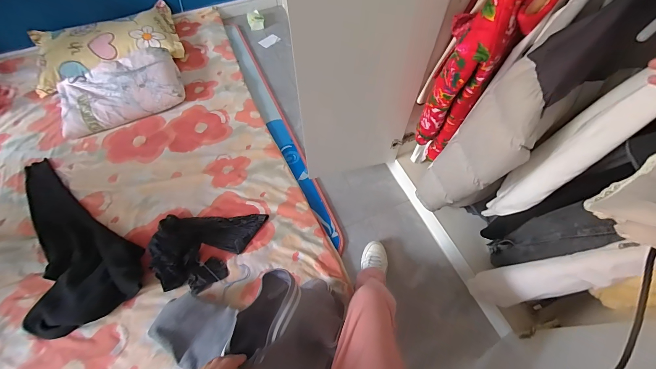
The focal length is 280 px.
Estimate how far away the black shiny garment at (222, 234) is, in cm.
107.0
